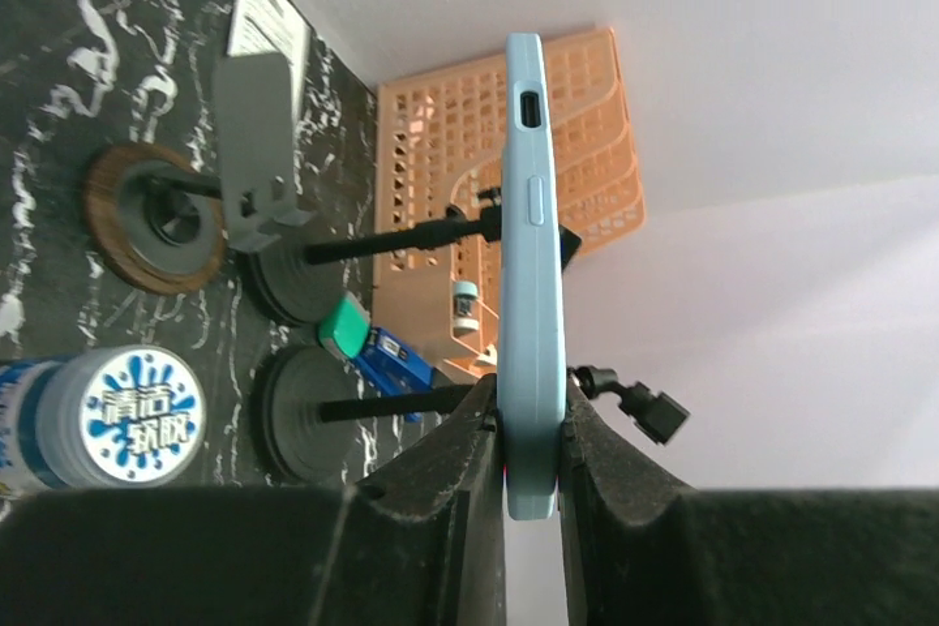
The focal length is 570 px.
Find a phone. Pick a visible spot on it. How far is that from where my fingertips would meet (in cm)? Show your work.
Where the fingertips would meet: at (528, 385), depth ≈ 14.9 cm
Phone: at (530, 342), depth ≈ 11.7 cm
Ahead = object depth − fingertip depth = 11.7 − 14.9 = -3.2 cm
Right of the fingertips ≈ 0.1 cm
Down from the fingertips ≈ -1.3 cm
Distance = √(ahead² + right² + down²) = √((-3.2)² + 0.1² + (-1.3)²) = 3.5 cm
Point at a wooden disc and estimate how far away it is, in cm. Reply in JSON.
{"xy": [123, 157], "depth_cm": 32.1}
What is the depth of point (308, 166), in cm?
50.7
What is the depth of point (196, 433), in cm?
27.1
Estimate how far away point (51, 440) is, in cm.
21.9
